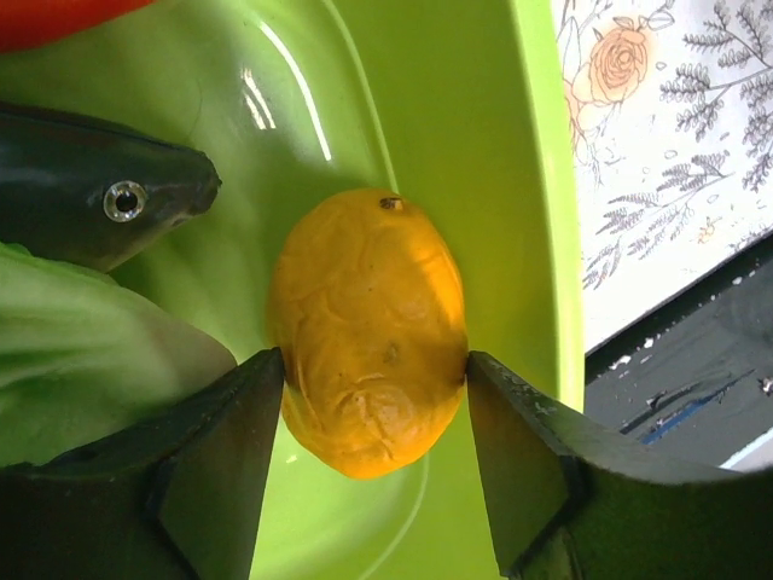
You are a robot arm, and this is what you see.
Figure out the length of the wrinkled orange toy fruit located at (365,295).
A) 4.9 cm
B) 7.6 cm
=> B
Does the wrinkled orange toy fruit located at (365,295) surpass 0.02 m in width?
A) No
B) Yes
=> B
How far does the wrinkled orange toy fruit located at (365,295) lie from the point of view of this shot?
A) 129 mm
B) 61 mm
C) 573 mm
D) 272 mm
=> A
